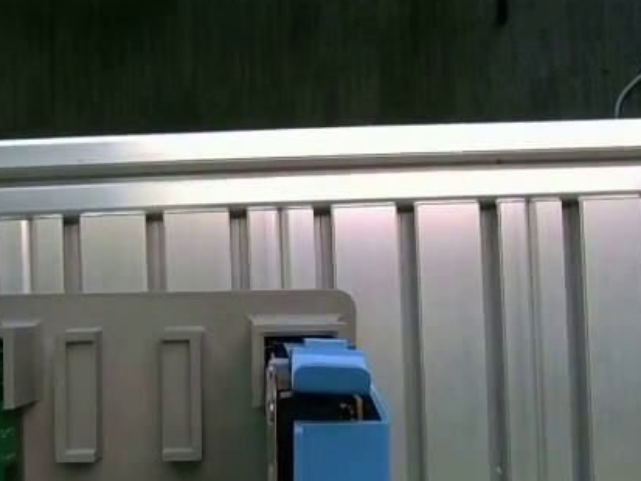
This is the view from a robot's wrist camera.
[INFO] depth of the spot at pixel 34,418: 0.265 m.
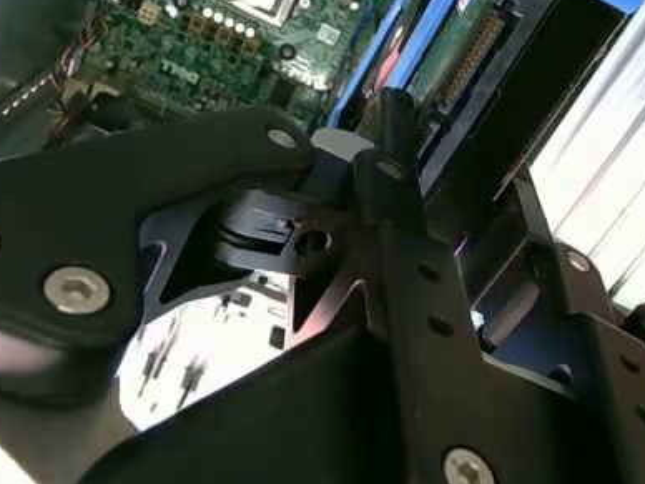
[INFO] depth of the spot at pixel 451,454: 0.067 m.
